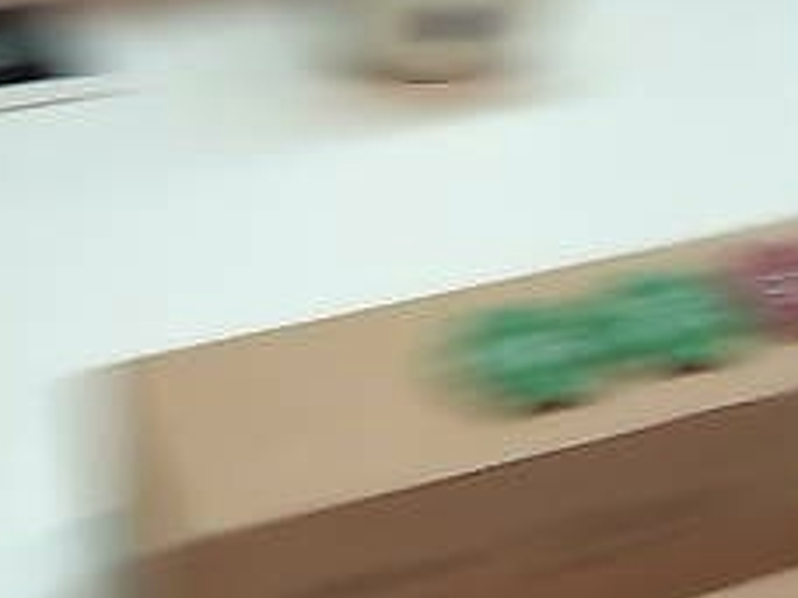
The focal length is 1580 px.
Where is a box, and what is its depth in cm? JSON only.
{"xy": [355, 529], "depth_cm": 35.0}
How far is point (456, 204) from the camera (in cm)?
54.8
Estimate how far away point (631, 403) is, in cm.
37.1
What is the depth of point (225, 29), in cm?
62.9
